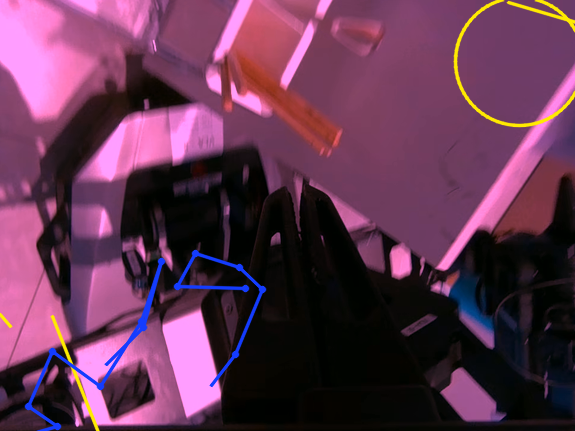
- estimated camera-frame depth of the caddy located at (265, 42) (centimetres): 33.9
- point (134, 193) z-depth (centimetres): 68.3
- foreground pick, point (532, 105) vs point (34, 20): point (532, 105)
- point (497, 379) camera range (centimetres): 33.7
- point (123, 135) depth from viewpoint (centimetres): 62.6
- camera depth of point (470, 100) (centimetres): 26.3
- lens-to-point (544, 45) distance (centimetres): 23.5
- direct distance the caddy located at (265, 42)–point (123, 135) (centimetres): 38.3
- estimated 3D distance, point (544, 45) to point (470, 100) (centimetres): 4.7
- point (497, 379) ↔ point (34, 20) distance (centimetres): 89.6
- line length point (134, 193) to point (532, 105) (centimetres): 61.4
